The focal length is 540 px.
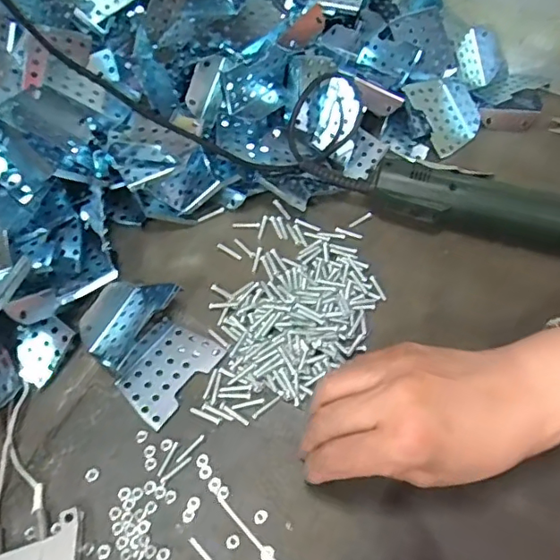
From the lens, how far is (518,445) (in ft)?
0.94

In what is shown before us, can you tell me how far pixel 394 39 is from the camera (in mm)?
512

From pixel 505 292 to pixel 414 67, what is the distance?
0.25 m

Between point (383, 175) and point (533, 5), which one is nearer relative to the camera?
point (383, 175)

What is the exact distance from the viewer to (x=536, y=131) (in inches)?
20.51

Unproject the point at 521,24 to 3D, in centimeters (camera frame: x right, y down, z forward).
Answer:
(23.1, -24.5, 51.5)

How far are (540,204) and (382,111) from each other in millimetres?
161

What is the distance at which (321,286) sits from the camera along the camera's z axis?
0.41 m

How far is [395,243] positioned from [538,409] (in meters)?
0.19

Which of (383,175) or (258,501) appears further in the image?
(383,175)

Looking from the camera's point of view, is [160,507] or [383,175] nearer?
[160,507]

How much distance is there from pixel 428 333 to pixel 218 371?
154 mm

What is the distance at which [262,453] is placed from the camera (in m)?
0.35

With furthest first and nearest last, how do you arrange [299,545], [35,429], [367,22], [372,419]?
[367,22] → [35,429] → [299,545] → [372,419]

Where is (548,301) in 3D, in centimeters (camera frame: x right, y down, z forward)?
(20.5, 1.7, 41.0)

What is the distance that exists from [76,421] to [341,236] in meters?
0.24

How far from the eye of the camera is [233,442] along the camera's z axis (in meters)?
0.35

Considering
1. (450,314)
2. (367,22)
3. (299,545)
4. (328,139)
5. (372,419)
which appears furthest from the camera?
(367,22)

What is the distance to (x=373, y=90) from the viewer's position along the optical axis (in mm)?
474

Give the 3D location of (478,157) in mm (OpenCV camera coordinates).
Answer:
(181, -111, 490)

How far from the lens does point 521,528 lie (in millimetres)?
332

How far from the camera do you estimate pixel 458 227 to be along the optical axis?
17.58 inches

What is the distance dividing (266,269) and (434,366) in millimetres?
167
